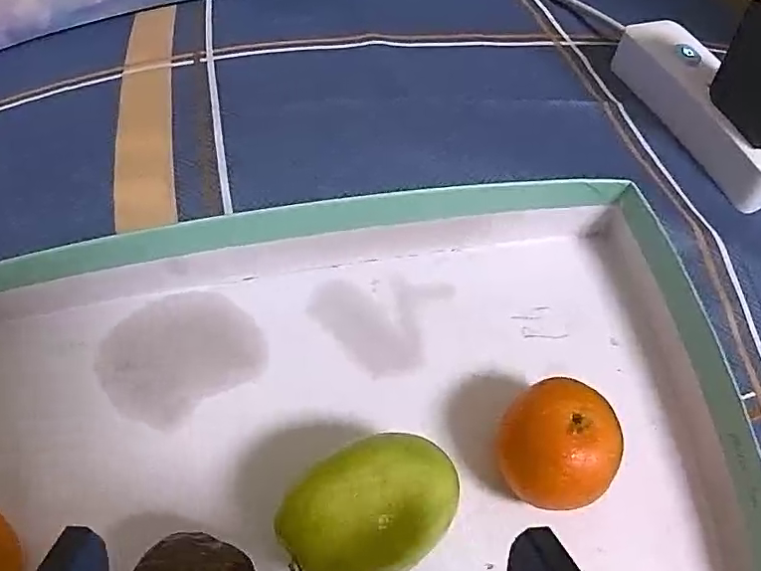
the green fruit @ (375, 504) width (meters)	0.048
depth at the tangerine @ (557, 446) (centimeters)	15.5
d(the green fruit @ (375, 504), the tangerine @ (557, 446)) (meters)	0.054
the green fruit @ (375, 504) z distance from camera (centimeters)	14.6
